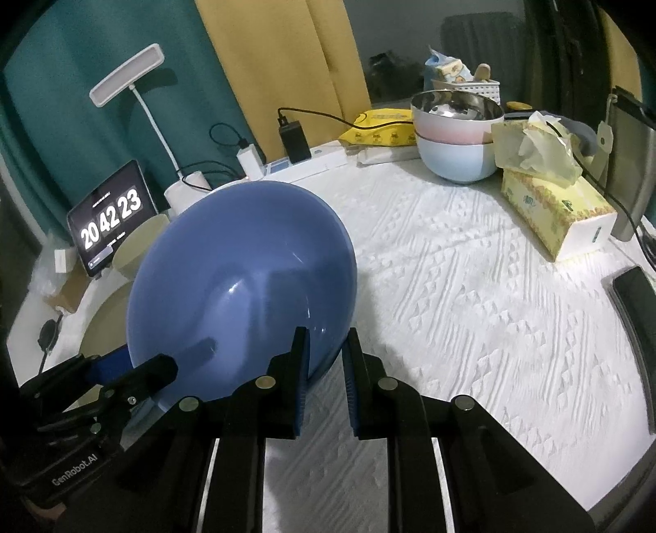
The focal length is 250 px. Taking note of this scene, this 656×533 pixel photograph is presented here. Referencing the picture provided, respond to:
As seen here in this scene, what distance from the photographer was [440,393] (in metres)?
0.140

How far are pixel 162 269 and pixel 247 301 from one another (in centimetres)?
7.7

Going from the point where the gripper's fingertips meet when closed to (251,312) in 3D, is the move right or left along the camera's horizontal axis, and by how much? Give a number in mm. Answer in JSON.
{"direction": "left", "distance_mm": 59}

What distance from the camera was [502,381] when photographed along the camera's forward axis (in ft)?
0.416

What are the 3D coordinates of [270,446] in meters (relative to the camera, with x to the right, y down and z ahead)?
(-0.039, 0.127, 0.144)

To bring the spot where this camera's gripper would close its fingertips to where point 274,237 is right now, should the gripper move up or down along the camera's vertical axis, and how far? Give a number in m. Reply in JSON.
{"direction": "up", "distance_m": 0.060}

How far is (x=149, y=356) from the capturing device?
0.465 ft

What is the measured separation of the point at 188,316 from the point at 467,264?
9.53 inches

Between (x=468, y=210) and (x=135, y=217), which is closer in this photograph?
(x=468, y=210)

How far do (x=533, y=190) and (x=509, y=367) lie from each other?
0.167 metres

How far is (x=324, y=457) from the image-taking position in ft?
0.432

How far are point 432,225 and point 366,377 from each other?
210 mm

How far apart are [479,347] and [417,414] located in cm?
12.2

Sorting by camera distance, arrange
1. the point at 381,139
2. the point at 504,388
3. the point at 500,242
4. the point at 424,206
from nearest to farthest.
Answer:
1. the point at 504,388
2. the point at 500,242
3. the point at 424,206
4. the point at 381,139

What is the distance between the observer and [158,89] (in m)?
0.307

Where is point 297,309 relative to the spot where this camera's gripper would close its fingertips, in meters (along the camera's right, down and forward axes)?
(-0.021, -0.006, 0.050)

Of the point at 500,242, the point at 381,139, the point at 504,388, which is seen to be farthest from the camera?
the point at 381,139

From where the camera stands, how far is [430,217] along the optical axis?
258mm

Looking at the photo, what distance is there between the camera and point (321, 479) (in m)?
0.120

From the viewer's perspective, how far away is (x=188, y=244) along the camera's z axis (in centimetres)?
18.5

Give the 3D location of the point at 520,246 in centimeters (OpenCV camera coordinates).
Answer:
(18.9, -2.0, 19.1)

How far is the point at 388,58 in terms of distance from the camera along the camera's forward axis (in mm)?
490

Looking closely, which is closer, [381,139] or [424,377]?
[424,377]

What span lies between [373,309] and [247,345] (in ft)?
0.342

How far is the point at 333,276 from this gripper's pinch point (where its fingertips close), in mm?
39

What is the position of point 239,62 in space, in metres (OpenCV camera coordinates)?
(-0.143, -0.342, 0.299)

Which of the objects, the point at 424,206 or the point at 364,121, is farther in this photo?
the point at 364,121
